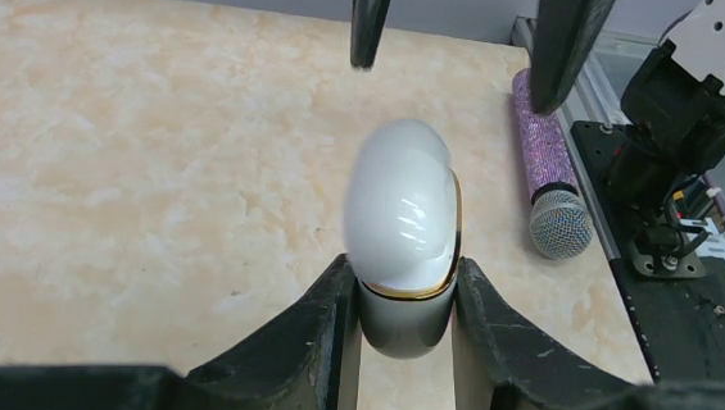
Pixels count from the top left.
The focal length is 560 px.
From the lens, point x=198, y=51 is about 22.5 inches away.
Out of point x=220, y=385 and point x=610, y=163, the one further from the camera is point x=610, y=163.
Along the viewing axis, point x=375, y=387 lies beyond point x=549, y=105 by 9.2 inches.
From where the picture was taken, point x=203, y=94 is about 20.8 inches away.
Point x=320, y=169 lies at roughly 19.1 inches from the camera.
